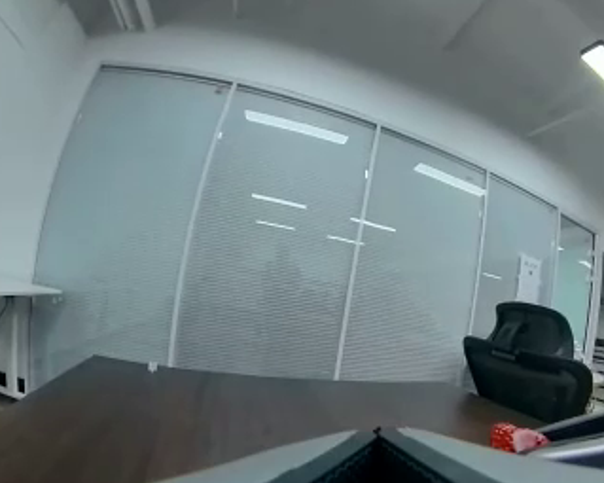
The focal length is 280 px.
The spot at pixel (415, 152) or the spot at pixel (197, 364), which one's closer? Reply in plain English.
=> The spot at pixel (197, 364), I think.
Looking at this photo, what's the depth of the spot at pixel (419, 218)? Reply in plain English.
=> 1.96 meters or so.
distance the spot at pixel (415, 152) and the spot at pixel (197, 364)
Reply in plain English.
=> Just about 2.10 meters.
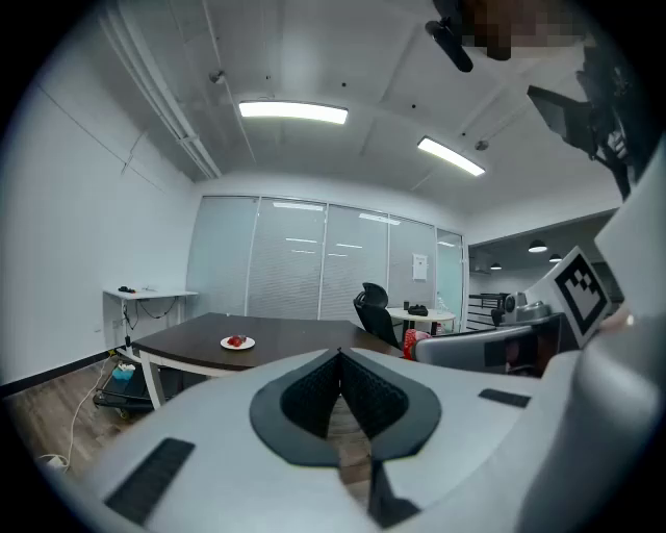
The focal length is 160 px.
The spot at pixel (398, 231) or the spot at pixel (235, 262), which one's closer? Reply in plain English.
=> The spot at pixel (235, 262), I think.
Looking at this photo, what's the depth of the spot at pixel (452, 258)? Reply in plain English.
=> 2.75 meters or so.
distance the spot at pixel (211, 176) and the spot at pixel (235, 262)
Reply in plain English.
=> Just about 1.56 meters.
